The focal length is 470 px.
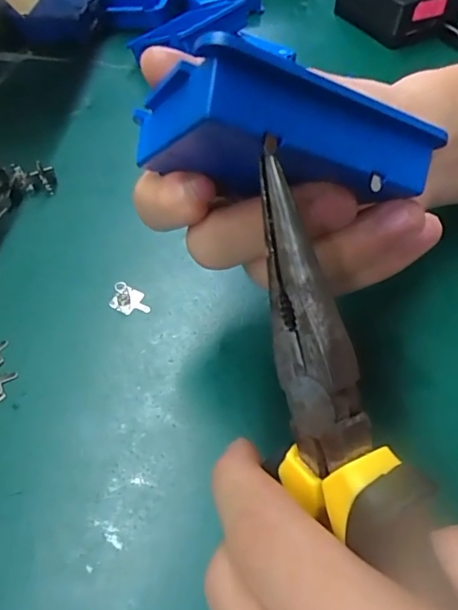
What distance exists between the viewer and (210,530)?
6.68 inches

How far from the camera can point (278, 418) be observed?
19.2 cm

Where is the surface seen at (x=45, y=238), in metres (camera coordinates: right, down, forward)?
(-0.100, -0.036, 0.256)

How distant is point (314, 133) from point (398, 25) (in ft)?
1.065

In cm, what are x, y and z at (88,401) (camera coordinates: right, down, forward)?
(-6.0, 4.1, 19.7)

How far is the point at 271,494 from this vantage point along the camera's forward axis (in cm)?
10.8

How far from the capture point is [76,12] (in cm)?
37.2

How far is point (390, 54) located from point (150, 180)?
321mm

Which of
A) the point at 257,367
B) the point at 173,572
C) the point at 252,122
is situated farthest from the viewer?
the point at 257,367

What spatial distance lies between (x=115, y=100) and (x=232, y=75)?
0.266 metres

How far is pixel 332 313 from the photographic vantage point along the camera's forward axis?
0.343 feet

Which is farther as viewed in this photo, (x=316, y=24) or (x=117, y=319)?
(x=316, y=24)

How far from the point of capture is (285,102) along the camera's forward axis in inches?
4.16

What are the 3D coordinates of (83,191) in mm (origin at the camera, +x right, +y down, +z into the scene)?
(-86, -67, 278)

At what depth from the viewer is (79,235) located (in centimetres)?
25.9

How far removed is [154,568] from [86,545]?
0.086ft

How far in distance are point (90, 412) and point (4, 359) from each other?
0.049 meters

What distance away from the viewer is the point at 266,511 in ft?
0.336

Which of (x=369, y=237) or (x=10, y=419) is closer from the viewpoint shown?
(x=369, y=237)

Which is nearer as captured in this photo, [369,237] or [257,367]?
[369,237]

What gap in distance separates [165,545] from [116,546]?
18 mm

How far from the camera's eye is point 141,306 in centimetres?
22.6

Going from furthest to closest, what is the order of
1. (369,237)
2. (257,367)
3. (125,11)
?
(125,11) → (257,367) → (369,237)
